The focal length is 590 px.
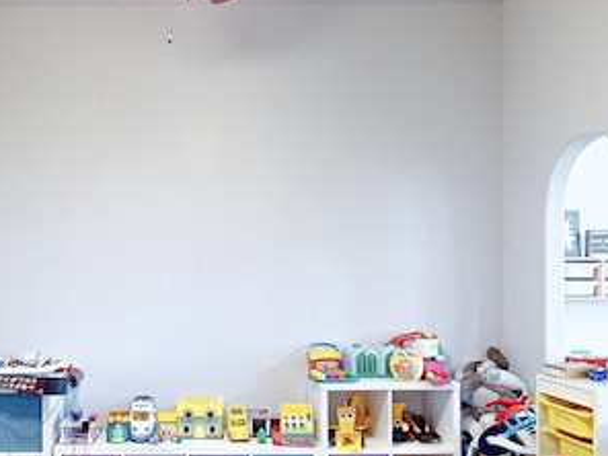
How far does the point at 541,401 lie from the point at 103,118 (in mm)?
2531

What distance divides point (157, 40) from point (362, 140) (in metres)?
1.29

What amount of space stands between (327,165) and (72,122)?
1.46 m

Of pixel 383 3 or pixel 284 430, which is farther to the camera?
pixel 383 3

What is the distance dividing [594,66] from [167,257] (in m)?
2.20

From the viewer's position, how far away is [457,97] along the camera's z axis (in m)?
3.65

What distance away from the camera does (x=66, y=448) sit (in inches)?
107

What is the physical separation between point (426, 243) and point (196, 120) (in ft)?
4.88

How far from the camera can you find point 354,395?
3214mm

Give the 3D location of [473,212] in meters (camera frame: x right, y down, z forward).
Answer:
(0.92, -0.07, 3.62)

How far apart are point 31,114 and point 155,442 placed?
1933 millimetres

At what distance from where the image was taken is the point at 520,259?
136 inches

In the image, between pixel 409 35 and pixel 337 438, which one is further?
pixel 409 35

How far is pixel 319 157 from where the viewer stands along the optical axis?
3.46 meters

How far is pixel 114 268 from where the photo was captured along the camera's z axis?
10.4 ft

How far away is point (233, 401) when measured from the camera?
10.7 ft

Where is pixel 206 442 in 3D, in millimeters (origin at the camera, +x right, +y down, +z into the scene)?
(-511, 1115, 2925)

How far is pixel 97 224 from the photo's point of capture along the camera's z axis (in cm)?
317

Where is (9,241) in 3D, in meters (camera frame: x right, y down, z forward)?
(-1.66, 0.07, 3.06)

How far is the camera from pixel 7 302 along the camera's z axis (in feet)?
9.96

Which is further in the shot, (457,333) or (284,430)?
(457,333)
